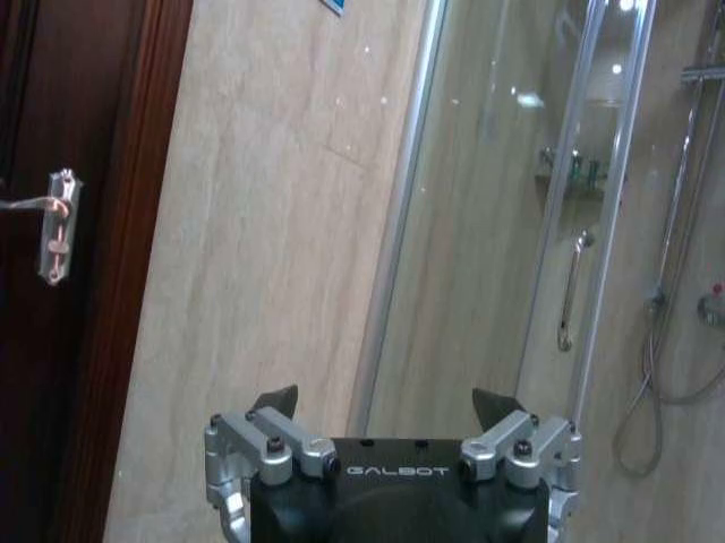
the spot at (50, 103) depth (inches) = 22.3
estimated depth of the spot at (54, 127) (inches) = 22.6
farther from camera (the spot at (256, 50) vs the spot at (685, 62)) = spot at (685, 62)
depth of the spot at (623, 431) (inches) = 47.5
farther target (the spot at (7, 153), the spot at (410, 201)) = spot at (410, 201)
